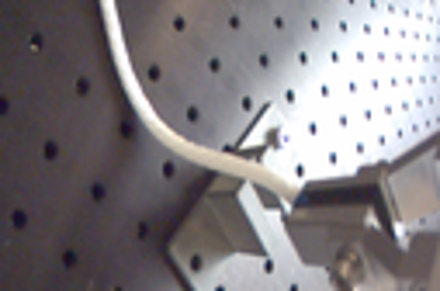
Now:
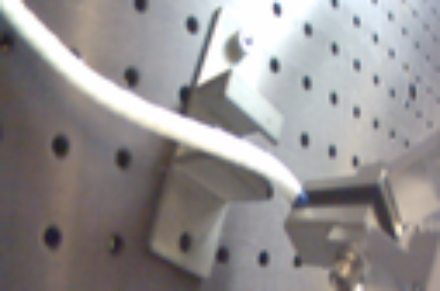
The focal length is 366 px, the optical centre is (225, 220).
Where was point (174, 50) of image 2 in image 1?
[229, 113]
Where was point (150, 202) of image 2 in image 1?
[178, 216]
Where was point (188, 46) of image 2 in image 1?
[240, 118]
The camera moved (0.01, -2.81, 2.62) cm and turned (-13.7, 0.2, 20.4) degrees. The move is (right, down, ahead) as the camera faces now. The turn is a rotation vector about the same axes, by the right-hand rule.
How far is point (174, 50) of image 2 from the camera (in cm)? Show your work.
In image 1: (229, 113)
Lens distortion: too large to triangulate
Estimated depth ≈ 14.6 cm
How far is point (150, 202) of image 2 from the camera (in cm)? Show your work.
In image 1: (178, 216)
Lens distortion: small
Without the rotation = (178, 216) rotated by (13.7, -0.2, -20.4) degrees = (161, 146)
Disparity in y = 146 − 202 = -56 px
Pixels from centre = 146 − 220 = -74 px
Depth = (focal length × move down − pixels from centre × move ahead) / disparity = (366 × (-2.81) − (-74) × 2.62) / (-56) = (-1028.46 − (-193.88)) / (-56) = -834.58 / (-56) = 14.9 cm
